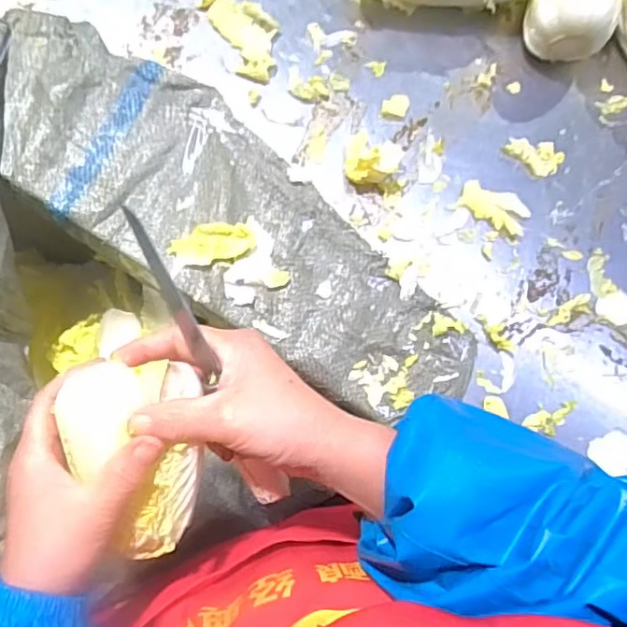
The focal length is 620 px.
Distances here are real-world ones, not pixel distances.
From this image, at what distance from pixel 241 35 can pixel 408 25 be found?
0.149 m

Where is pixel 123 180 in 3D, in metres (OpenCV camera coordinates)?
(-0.153, -0.106, 0.493)

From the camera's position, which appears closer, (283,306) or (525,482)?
(525,482)

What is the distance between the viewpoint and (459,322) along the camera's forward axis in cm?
52.1

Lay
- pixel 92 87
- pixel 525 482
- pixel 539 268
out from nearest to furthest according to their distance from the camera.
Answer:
pixel 525 482, pixel 92 87, pixel 539 268

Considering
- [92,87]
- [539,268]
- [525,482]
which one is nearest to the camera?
[525,482]

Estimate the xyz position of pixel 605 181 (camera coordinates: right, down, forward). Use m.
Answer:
(0.252, -0.112, 0.567)

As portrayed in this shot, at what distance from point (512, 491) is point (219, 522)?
0.300 m

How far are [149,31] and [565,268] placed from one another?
1.323 ft

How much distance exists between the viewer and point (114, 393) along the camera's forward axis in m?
0.350

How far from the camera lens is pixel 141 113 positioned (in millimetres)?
504

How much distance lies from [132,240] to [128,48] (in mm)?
163

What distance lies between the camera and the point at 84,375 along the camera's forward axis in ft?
1.140

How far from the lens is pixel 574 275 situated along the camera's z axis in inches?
21.61

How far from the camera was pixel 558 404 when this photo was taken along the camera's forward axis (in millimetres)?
528

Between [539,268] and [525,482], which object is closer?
[525,482]

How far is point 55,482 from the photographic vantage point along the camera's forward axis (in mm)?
328

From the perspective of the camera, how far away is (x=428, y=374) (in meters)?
0.509

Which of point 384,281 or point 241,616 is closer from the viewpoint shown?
point 241,616

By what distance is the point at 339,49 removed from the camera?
54.8 centimetres

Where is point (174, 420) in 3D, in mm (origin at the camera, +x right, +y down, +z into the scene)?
(-77, 59, 331)

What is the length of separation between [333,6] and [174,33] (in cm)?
14.0

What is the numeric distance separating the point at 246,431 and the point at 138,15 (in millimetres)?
383
